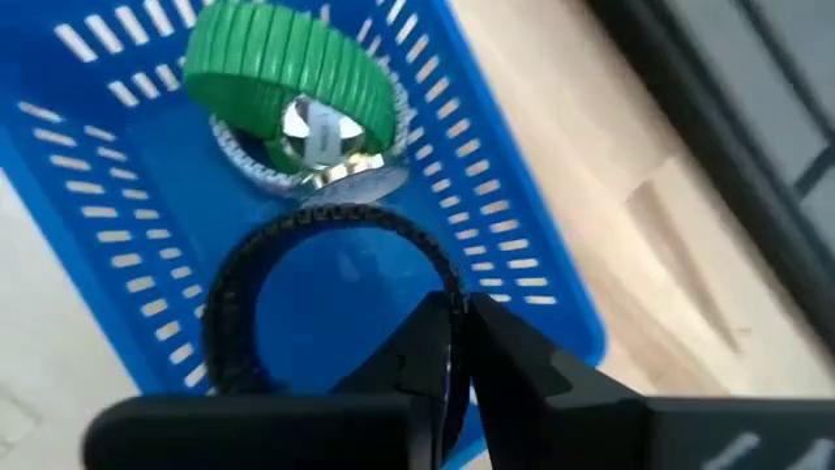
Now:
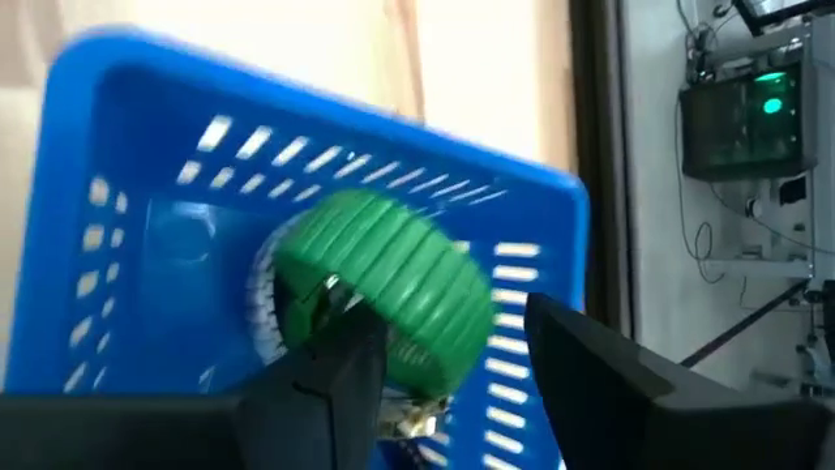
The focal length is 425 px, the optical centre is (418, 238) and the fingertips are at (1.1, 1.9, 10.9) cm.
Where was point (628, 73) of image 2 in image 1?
out of view
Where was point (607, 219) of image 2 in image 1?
out of view
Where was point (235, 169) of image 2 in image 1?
[141, 72]
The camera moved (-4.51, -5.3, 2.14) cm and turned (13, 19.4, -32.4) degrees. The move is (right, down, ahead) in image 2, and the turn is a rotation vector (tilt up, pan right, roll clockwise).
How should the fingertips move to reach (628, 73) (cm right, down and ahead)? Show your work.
Same point in image 1: out of view, so can't triangulate
Estimated depth: about 20.4 cm
Right of the camera = (x - centre x) * depth / focal length = (628 - 418) * 20.4 / 425 = 10.1 cm
Down from the camera = (y - centre y) * depth / focal length = (73 - 238) * 20.4 / 425 = -7.9 cm
Offset = (right, down, depth) - fingertips = (10.1, -7.9, 20.4) - (1.1, 1.9, 10.9) = (9.0, -9.8, 9.5) cm
Between the fingers? no
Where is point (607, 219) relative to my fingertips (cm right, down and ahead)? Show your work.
Same point in image 1: out of view, so can't triangulate
Estimated depth: about 20.5 cm
Right of the camera = (x - centre x) * depth / focal length = (607 - 418) * 20.5 / 425 = 9.1 cm
Down from the camera = (y - centre y) * depth / focal length = (219 - 238) * 20.5 / 425 = -0.9 cm
Offset = (right, down, depth) - fingertips = (9.1, -0.9, 20.5) - (1.1, 1.9, 10.9) = (8.0, -2.8, 9.6) cm
Between the fingers? no
